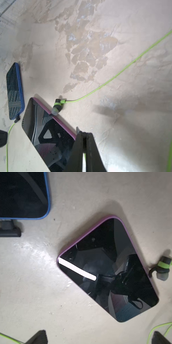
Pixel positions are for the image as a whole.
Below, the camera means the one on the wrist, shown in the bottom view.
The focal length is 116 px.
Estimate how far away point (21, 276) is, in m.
0.120
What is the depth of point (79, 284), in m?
0.134
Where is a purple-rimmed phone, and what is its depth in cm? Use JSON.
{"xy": [108, 267], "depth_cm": 12.7}
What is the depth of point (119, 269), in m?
0.131
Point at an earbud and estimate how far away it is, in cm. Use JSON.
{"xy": [163, 267], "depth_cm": 13.8}
